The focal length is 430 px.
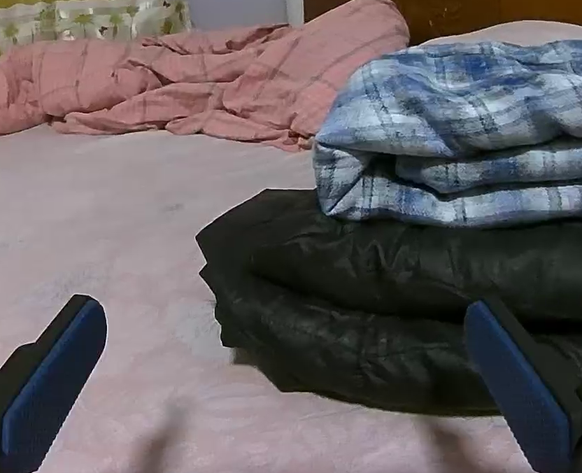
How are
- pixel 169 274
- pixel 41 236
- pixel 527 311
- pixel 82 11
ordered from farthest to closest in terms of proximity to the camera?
pixel 82 11
pixel 41 236
pixel 169 274
pixel 527 311

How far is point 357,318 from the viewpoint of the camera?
0.184 meters

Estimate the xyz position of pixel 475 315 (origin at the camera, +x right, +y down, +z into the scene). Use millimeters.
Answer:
(50, 23, 110)

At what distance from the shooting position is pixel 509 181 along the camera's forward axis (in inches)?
6.67

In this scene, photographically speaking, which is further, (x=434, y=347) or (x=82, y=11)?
(x=82, y=11)

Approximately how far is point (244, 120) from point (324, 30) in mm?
220

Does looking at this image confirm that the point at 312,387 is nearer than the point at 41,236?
Yes

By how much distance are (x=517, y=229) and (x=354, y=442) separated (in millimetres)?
116

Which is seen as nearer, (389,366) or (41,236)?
(389,366)

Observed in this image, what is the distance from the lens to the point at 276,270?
197 millimetres

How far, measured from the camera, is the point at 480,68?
20.6cm

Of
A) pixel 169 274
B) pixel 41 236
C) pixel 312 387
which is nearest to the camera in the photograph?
pixel 312 387

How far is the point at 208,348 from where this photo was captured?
23.7 cm

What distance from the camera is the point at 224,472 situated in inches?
6.25

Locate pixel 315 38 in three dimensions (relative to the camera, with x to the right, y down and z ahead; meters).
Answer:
(0.044, -0.339, 0.684)

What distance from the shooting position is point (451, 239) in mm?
173

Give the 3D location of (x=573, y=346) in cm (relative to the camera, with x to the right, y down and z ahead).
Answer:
(11.8, 5.1, 14.9)

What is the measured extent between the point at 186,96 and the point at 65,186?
0.321 meters

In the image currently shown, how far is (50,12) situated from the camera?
99.1 centimetres

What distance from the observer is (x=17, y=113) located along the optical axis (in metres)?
0.851

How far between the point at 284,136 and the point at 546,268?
0.511m

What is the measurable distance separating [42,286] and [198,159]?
331 mm

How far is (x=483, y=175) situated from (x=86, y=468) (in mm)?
215
